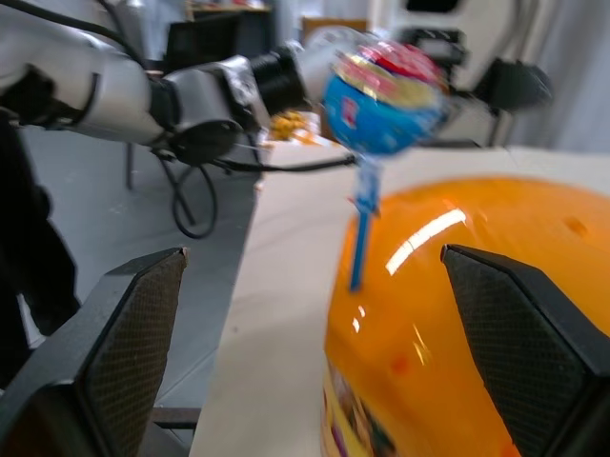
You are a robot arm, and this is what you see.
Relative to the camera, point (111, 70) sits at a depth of 10.2 in.
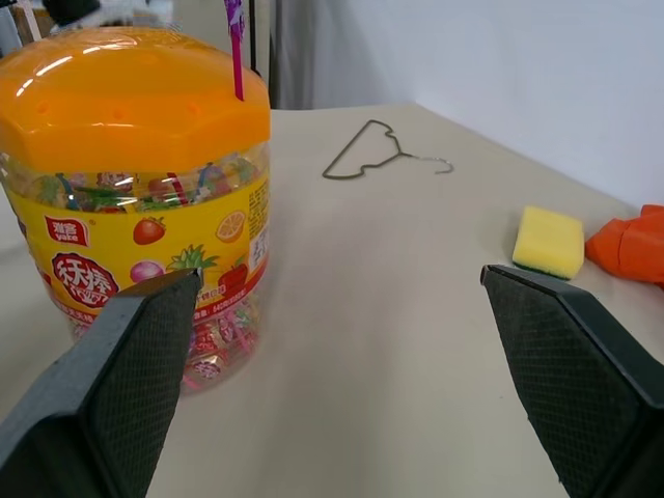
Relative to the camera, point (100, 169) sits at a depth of 7.2 in.
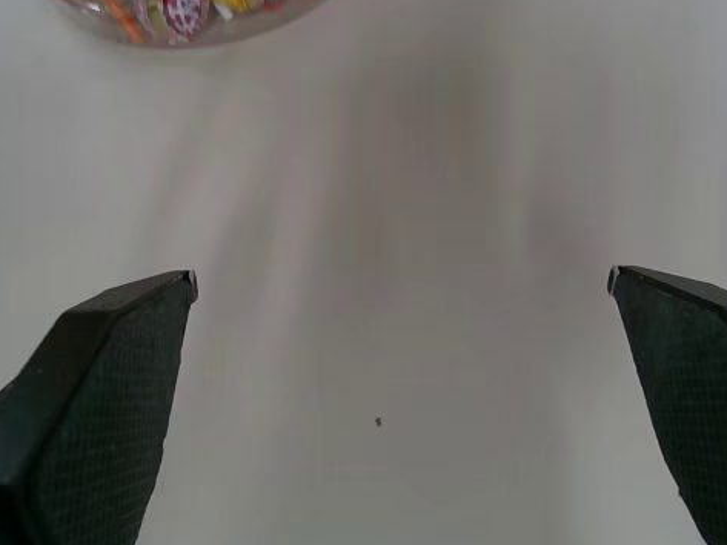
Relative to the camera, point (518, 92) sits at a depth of 8.1 in.
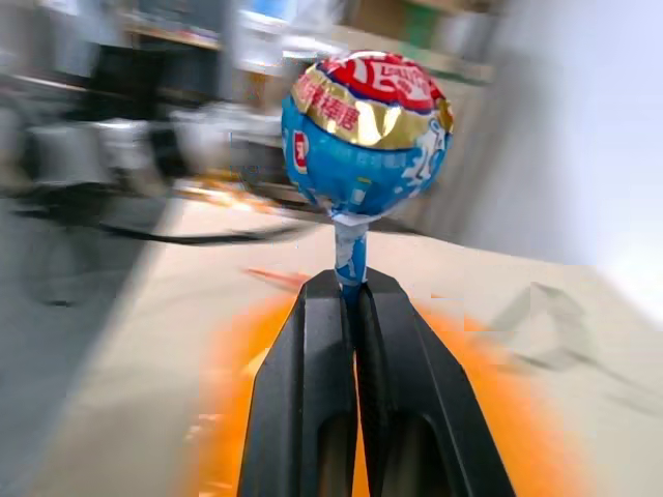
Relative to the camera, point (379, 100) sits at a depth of 3.0 in.
